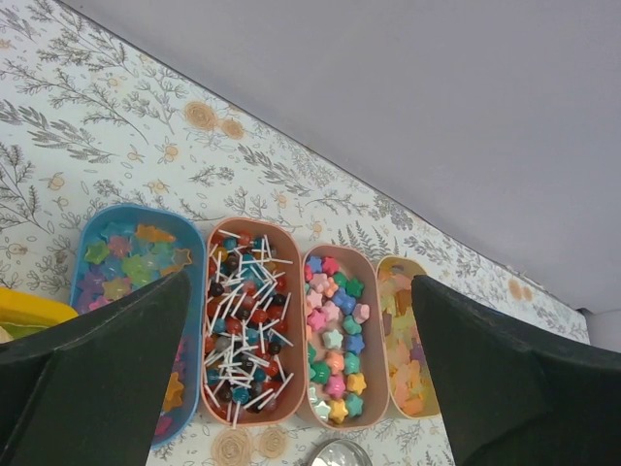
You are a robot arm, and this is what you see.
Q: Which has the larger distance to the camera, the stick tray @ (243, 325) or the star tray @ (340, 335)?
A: The star tray
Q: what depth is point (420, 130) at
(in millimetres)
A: Approx. 483 mm
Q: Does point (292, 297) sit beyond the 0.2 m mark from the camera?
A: Yes
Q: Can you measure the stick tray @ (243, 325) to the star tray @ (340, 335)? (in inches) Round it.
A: Approx. 5 in
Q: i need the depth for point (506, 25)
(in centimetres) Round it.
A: Approx. 36 cm
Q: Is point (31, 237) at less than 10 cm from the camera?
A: No
